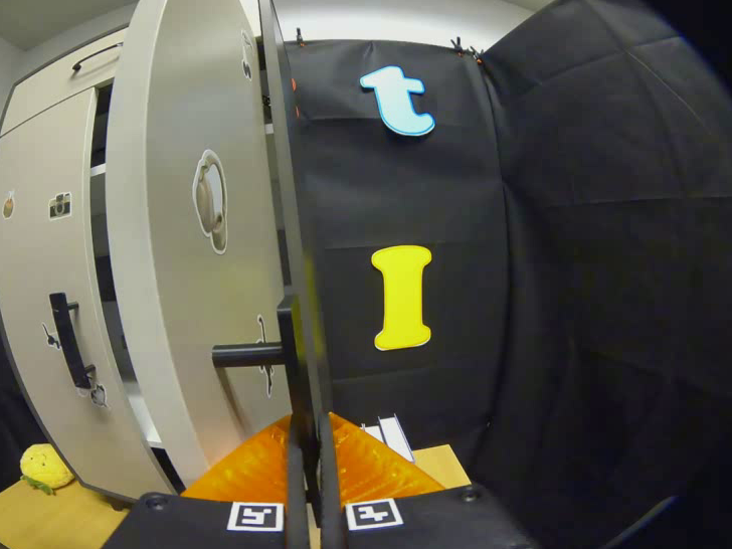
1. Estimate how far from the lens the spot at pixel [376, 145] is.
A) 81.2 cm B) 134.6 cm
A) 81.2 cm
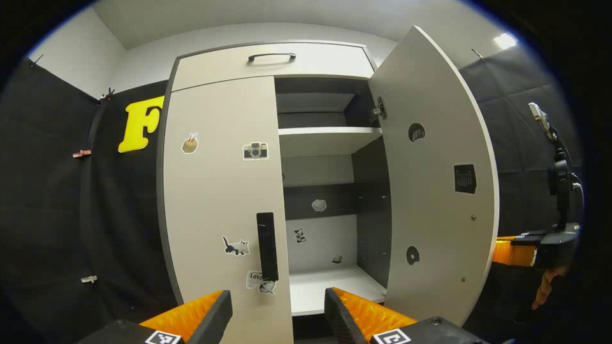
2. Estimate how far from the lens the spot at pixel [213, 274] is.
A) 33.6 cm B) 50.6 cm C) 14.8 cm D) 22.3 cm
A) 33.6 cm
